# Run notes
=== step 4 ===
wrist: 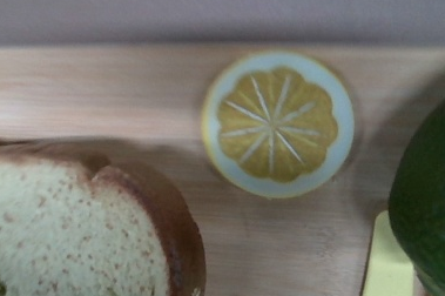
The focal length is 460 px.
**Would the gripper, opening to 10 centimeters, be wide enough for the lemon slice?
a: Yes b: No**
a: Yes

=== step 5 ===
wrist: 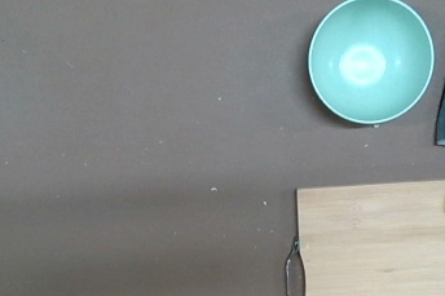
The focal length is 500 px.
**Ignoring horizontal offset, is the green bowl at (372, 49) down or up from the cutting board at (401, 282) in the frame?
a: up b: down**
a: up

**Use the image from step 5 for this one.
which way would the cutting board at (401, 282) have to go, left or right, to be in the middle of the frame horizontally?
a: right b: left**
b: left

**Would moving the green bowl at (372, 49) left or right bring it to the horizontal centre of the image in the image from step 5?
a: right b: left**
b: left

